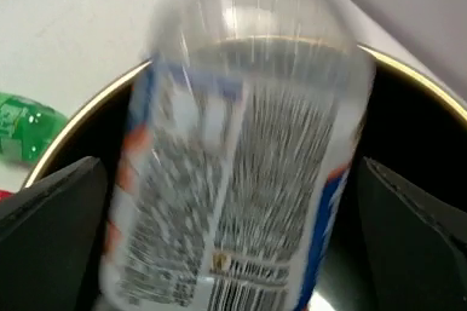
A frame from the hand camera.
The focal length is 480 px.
Prompt: If the two objects were actually the same size, which would look smaller in the image, the green bottle near (10, 125) or the printed label near (222, 218)?
Response: the green bottle

Prompt: If I exchange the positions of the green bottle near (10, 125) and the printed label near (222, 218), which way does the printed label near (222, 218) travel in this photo, right or left?
Response: left

Prompt: Setting something down next to the green bottle near (10, 125) but not between the green bottle near (10, 125) and the printed label near (222, 218), which side of the green bottle near (10, 125) should it go, left or right?
Response: left

